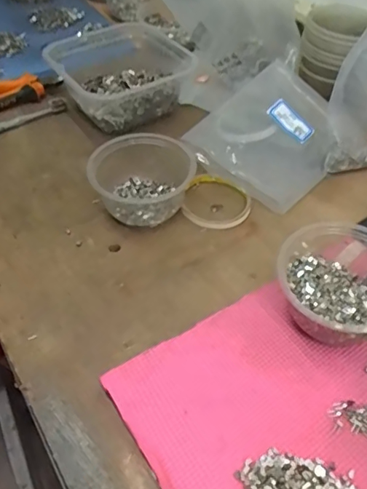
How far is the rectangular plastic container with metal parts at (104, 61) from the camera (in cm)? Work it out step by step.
Edges: (76, 104), (193, 53)
True span ≈ 18.1 cm
Span in pixels = sqrt((193 - 76)^2 + (104 - 53)^2) = 128 px
Focal length ≈ 510 px
Distance = focal length * true span / span in pixels = 510 * 18.1 / 128 = 72.1 cm
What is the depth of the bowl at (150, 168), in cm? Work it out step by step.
Edges: (86, 170), (196, 170)
True span ≈ 12.6 cm
Span in pixels = 196 - 86 = 110 px
Distance = focal length * true span / span in pixels = 510 * 12.6 / 110 = 58.4 cm
